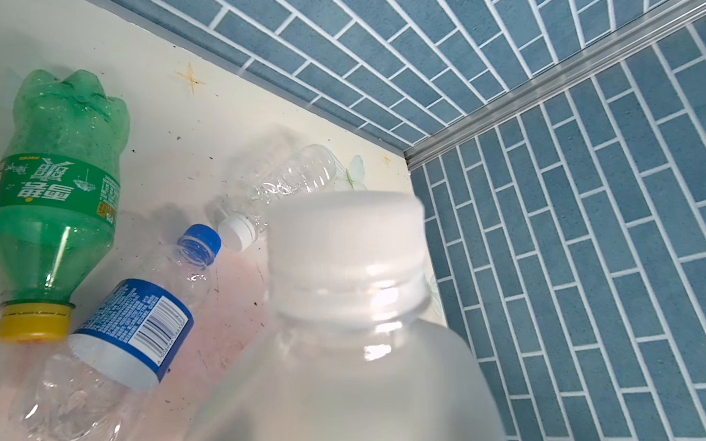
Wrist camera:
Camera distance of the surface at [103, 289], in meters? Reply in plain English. The depth of the surface at [103, 289] is 0.250 m.
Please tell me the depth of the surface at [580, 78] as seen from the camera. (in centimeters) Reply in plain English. The estimated depth of the surface at [580, 78] from the camera is 60.4 cm.
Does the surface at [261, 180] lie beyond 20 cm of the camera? yes
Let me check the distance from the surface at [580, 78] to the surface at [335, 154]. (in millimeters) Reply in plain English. The surface at [335, 154] lies at a distance from the surface at [580, 78] of about 443 mm.
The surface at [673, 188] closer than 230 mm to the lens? no
